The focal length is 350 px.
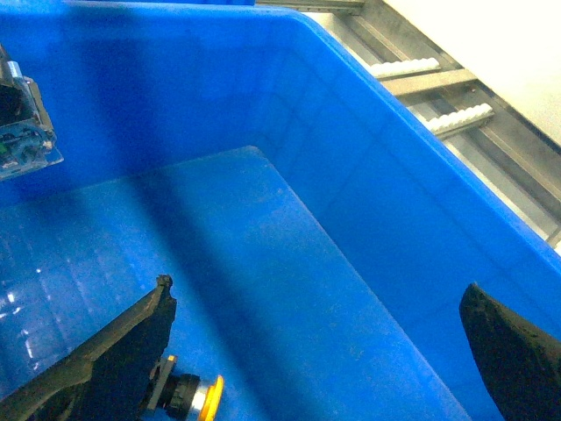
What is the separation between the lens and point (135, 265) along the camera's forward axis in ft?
0.997

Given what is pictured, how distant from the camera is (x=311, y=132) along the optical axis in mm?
347

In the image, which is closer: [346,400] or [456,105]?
[346,400]

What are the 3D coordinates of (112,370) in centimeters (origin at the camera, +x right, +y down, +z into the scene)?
(-3.5, 3.1, 7.0)

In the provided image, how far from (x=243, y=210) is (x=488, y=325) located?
30.0 centimetres

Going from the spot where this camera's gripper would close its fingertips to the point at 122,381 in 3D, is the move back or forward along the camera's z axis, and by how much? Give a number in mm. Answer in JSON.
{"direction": "back", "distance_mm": 27}

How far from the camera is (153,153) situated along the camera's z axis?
0.347 meters

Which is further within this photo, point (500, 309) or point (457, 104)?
point (457, 104)

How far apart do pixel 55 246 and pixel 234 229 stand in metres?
0.155

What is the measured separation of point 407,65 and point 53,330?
2.667 ft

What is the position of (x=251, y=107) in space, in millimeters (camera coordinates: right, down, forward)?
(-37, -117, 371)

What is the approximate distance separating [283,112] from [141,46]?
6.12 inches

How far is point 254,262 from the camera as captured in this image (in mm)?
342

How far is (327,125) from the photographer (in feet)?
1.074

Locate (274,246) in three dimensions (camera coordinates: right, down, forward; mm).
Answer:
(-11, 30, 357)

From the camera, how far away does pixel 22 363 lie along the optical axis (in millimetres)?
237

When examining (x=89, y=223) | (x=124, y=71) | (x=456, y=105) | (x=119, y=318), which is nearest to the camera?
(x=119, y=318)

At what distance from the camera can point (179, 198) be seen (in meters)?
0.356

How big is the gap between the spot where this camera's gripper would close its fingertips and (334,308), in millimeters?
246

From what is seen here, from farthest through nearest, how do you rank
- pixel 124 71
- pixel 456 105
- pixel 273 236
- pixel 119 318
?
pixel 456 105 > pixel 273 236 > pixel 124 71 > pixel 119 318

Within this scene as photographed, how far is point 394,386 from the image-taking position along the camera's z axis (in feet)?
1.008

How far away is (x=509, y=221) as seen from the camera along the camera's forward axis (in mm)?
232

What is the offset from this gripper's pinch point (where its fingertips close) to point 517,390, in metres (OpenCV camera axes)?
(0.044, 0.017, -0.022)

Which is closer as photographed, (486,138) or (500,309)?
(500,309)

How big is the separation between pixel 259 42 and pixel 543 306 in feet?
0.992

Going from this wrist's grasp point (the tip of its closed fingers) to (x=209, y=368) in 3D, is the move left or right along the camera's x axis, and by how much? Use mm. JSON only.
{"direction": "left", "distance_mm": 69}

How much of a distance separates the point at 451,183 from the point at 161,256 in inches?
9.82
